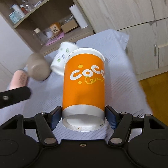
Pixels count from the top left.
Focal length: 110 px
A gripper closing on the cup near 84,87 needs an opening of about 0.054 m.
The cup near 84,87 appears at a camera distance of 0.128 m.
